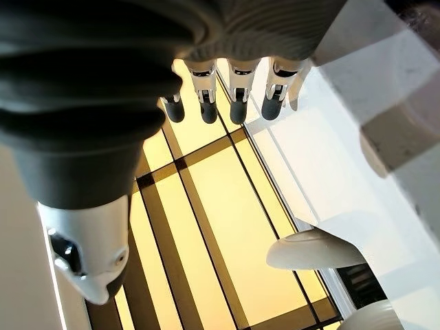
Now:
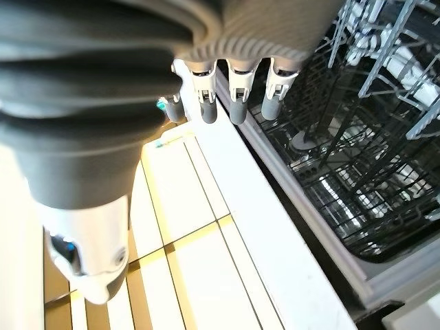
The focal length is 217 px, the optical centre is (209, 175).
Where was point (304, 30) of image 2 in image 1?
on the gripper
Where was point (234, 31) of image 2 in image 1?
moved
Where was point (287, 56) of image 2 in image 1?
on the gripper
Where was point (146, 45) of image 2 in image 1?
on the gripper
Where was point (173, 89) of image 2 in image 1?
on the gripper
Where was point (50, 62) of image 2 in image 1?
on the gripper
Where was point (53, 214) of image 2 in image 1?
on the gripper
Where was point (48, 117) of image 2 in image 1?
on the gripper
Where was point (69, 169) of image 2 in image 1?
on the gripper
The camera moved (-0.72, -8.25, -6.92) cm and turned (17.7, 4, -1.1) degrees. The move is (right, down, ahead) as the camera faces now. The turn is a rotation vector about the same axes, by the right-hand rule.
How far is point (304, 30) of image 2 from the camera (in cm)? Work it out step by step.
In image 1: it moves with the camera, so can't triangulate
Depth ≈ 6.8 cm
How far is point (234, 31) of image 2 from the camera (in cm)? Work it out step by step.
In image 1: it moved, so can't triangulate
Depth ≈ 6.5 cm
